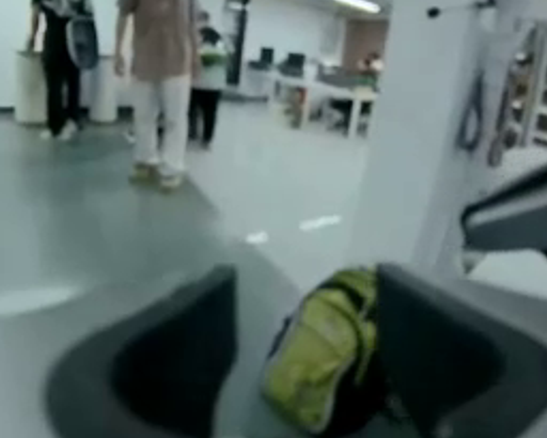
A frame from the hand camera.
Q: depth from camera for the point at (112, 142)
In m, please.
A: 2.72 m.
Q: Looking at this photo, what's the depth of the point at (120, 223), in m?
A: 1.70 m.
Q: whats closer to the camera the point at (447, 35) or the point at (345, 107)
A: The point at (447, 35).
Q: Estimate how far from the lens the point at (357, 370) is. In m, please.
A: 0.79 m.
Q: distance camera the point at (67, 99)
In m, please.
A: 2.57 m.
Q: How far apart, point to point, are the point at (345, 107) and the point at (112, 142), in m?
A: 3.78 m.
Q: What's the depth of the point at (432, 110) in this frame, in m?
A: 0.67 m.
